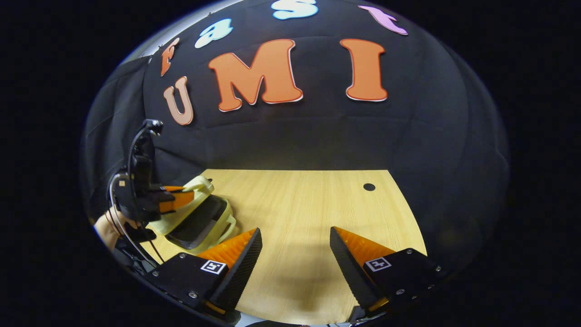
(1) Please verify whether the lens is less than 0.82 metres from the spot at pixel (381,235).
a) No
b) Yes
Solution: b
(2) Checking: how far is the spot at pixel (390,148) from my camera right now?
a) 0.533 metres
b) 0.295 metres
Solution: a
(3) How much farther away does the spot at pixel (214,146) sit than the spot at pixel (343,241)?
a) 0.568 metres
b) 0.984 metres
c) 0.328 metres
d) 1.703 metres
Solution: a
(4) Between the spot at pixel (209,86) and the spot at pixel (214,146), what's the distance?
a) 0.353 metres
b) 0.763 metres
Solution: a
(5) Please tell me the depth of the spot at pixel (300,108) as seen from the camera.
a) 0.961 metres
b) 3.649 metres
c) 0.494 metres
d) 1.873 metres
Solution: c
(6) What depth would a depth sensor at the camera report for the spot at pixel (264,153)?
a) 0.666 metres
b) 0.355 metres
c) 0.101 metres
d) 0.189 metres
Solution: a
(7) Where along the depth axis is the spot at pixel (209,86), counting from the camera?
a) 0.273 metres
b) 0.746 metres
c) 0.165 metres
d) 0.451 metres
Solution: d
